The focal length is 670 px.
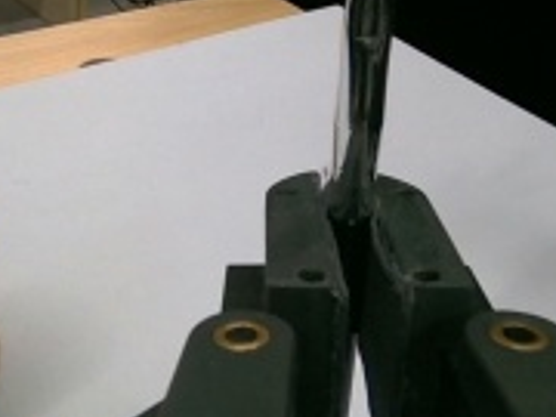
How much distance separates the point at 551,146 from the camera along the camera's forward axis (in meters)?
0.52

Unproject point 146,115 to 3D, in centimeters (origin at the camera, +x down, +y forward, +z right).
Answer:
(-6.1, 43.7, -8.6)

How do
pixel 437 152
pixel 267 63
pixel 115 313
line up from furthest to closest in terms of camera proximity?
pixel 267 63, pixel 437 152, pixel 115 313

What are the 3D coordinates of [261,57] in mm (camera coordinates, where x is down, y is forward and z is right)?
(-122, 536, -14)

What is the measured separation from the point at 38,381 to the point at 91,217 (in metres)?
0.10

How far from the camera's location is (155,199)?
375 mm

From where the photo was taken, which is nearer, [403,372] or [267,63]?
[403,372]

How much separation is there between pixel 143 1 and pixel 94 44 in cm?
150.6

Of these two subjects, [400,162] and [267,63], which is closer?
[400,162]

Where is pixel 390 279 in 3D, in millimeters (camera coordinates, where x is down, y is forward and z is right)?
(9, 85, 14)

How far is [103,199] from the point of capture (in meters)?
0.36

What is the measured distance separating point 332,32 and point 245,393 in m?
0.57

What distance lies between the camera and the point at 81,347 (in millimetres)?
289

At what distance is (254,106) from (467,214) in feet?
0.54

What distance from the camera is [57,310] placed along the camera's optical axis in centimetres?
30.2

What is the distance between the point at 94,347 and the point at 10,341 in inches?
1.37

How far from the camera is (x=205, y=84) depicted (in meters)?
0.48

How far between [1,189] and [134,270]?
8.9 centimetres

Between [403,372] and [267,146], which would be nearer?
[403,372]

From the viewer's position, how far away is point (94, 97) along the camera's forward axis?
440 mm

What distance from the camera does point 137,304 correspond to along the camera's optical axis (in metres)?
0.32

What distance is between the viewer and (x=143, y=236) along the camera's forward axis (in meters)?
0.35

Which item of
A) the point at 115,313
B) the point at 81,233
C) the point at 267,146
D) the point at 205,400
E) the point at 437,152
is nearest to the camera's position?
the point at 205,400
